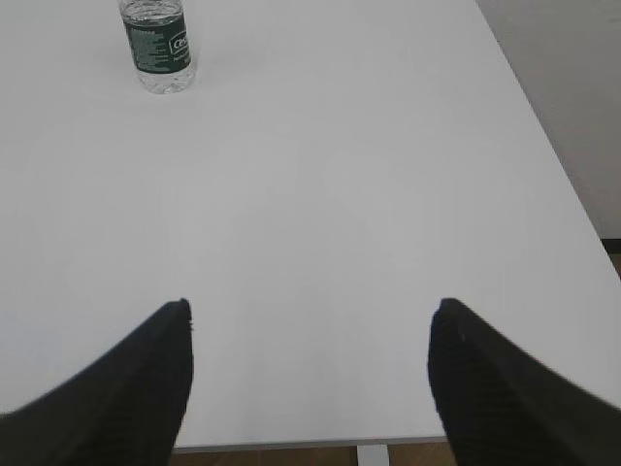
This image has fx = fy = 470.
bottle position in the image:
[157, 48]
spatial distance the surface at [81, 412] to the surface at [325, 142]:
43.9 cm
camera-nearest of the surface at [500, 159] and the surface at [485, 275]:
The surface at [485, 275]
